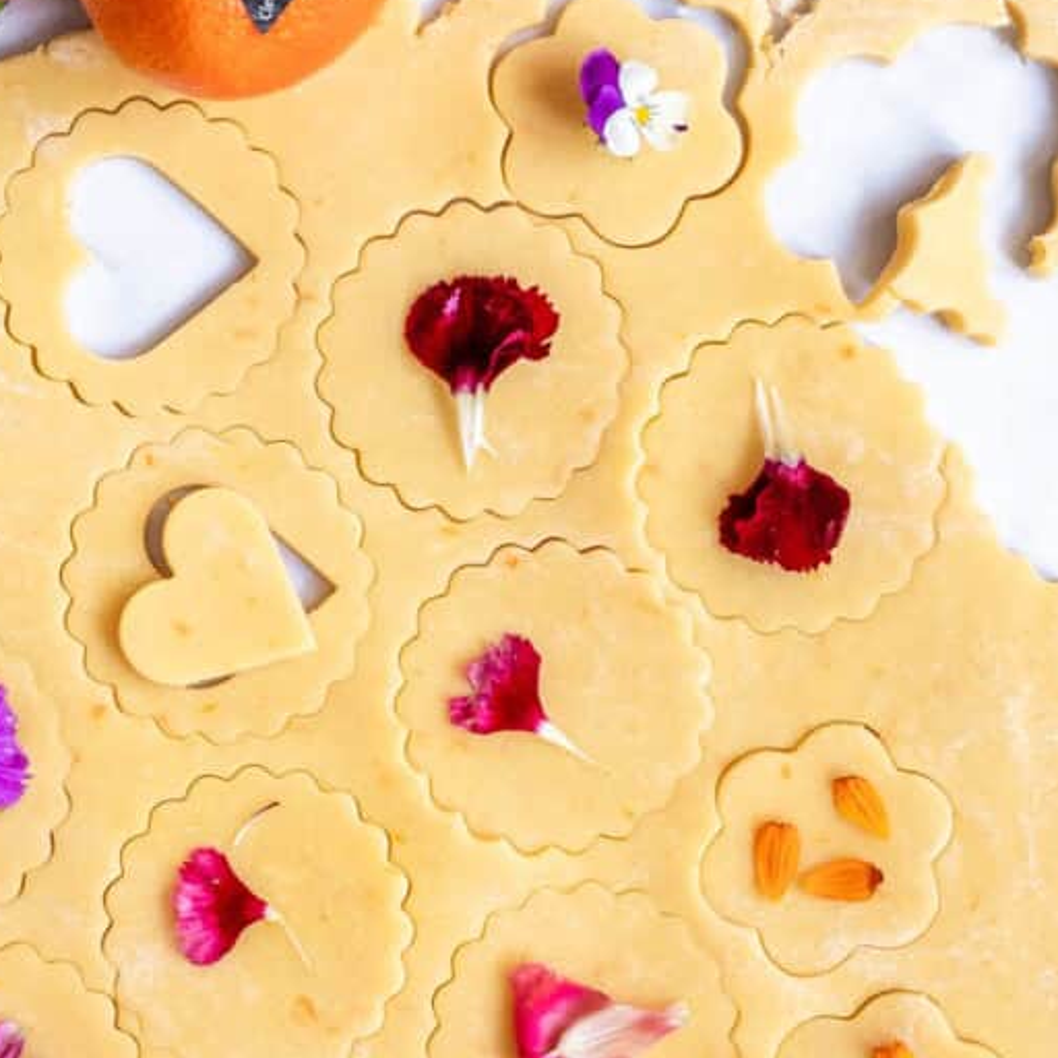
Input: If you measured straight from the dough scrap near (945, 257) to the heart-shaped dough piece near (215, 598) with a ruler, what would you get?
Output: around 15.8 cm
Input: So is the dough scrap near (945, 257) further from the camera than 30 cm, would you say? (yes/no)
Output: yes
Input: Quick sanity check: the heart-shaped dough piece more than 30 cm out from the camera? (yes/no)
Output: yes
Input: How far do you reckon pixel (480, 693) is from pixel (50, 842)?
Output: around 8.9 cm
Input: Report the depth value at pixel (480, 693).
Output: around 53.6 cm
